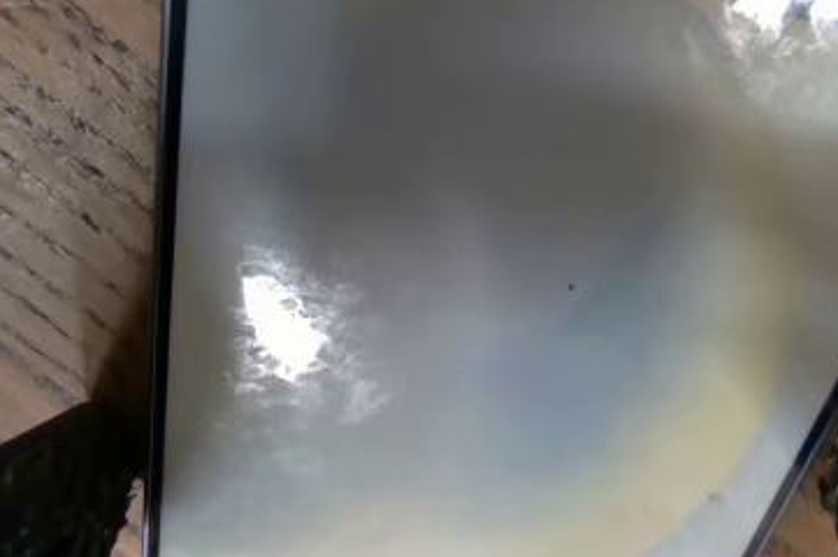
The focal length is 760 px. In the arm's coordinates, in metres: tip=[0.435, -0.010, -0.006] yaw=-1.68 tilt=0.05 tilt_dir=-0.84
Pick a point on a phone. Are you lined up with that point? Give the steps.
Phone: at (611, 12)
Where the gripper would land: (488, 439)
Offset right in the picture ≈ 0.012 m
Offset up in the picture ≈ 0.054 m
Picture right, in the arm's axes = (cos(yaw), sin(yaw)) = (cos(-1.68), sin(-1.68)) = (-0.109, -0.994)
Picture up, in the arm's axes = (-sin(yaw), cos(yaw)) = (0.994, -0.109)
Move = offset right × picture right + offset up × picture up = 0.012 × (-0.109, -0.994) + 0.054 × (0.994, -0.109) = (0.052, -0.018) m
New position = tip + move = (0.435, -0.010) + (0.052, -0.018) = (0.487, -0.028) m
Distance to move = √(0.052² + (-0.018)²) = 0.055 m
Lined up (within 0.02 m)? 0.055 ≥ 0.02, so no
